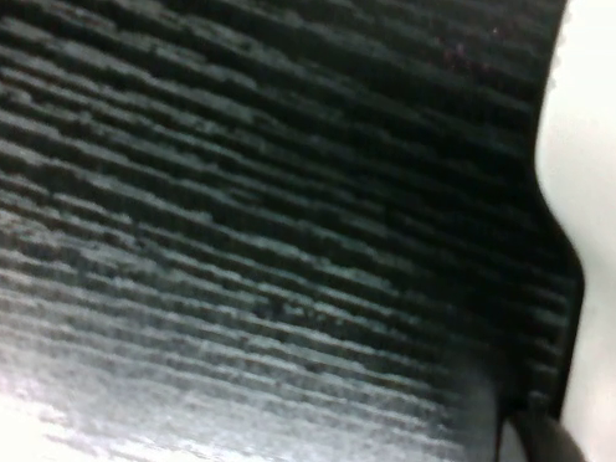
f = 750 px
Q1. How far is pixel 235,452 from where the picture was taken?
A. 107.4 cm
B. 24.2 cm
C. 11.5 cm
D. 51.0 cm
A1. C

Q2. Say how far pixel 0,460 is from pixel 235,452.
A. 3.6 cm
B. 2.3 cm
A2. A

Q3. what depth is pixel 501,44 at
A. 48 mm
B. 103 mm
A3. B

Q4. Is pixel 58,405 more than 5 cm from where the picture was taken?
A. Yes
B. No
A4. A

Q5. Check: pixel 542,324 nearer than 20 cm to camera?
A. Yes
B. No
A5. A

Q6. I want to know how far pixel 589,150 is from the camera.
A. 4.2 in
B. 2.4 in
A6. A

